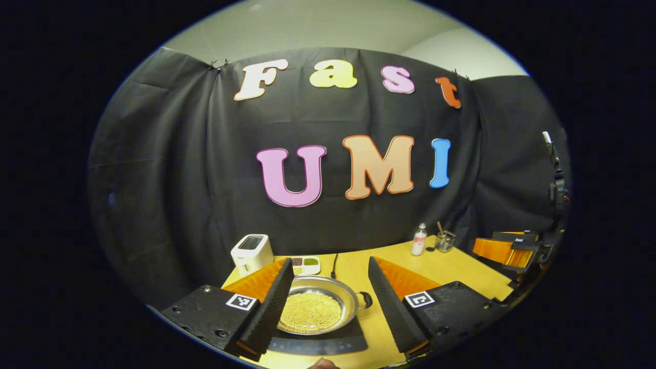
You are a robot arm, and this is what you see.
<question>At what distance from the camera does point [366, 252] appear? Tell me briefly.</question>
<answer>The camera's distance to point [366, 252] comes out to 77.1 cm.</answer>
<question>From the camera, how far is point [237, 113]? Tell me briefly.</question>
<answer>The distance between the lens and point [237, 113] is 68.4 cm.</answer>
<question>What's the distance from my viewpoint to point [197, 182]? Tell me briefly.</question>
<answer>Point [197, 182] sits 63.5 cm from the camera.</answer>
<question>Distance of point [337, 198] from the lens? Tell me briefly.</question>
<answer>Point [337, 198] is at a depth of 74.4 cm.</answer>
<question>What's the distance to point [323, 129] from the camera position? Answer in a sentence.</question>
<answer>From the viewpoint of this photo, point [323, 129] is 69.9 cm away.</answer>
